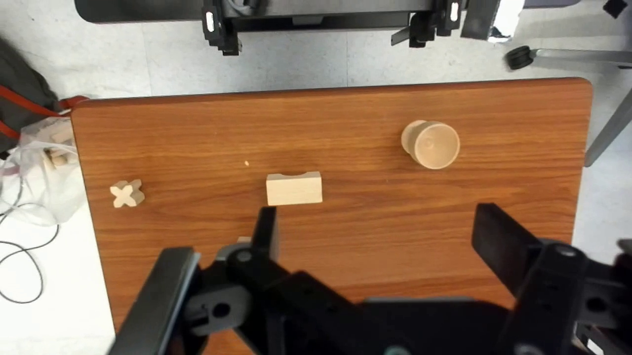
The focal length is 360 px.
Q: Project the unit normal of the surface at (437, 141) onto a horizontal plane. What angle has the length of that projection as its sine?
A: About 1 degree
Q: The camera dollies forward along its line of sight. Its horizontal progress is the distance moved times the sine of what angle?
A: About 15 degrees
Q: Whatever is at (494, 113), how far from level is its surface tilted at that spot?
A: About 0 degrees
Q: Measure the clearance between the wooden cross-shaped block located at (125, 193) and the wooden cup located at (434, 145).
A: About 288 mm
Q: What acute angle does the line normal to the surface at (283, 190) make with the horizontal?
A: About 88 degrees
